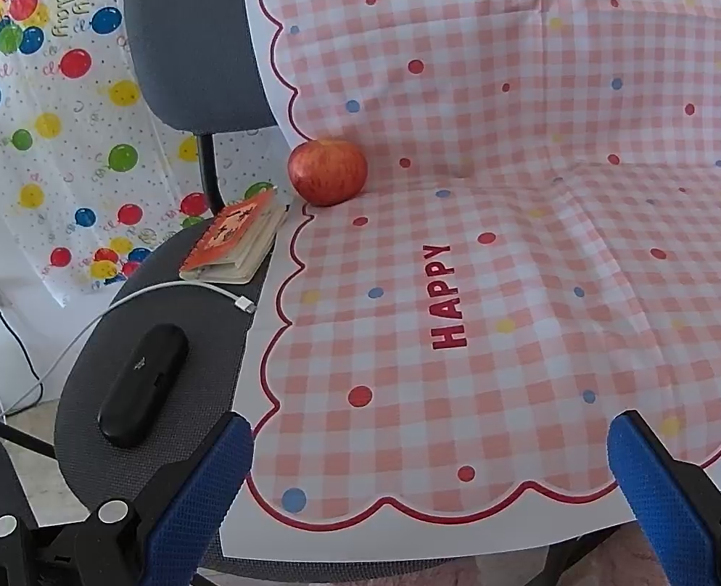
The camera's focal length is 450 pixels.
1. Tell me the distance from the viewpoint to the pink checked plastic sheet at pixel (x=495, y=204). Reply in plain English.
The pink checked plastic sheet at pixel (x=495, y=204) has a depth from the camera of 39.1 cm.
2. Estimate how far from the lens the grey chair at pixel (x=183, y=15) is. Reply in plain English.
From the look of it, the grey chair at pixel (x=183, y=15) is 37.6 cm from the camera.
3. What depth would a depth sensor at the camera report for the small orange-covered book at pixel (x=238, y=241)? Reply in plain English.
The z-distance from the camera to the small orange-covered book at pixel (x=238, y=241) is 38.1 cm.
4. Is the black case at pixel (x=143, y=384) located more distant from the camera compared to the red apple at pixel (x=326, y=172)? Answer yes or no.
no
5. Which is closer: the spot at (x=306, y=3), the spot at (x=156, y=200)? Reply in plain English.
Measured from the camera, the closer of the spot at (x=306, y=3) and the spot at (x=156, y=200) is the spot at (x=306, y=3).
6. Measured from the camera, is the spot at (x=682, y=373) farther than the spot at (x=58, y=428)? Answer yes or no.
no
7. What's the z-distance of the spot at (x=619, y=72) from the camera? Reply in plain English.
The range from the camera to the spot at (x=619, y=72) is 37.8 cm.
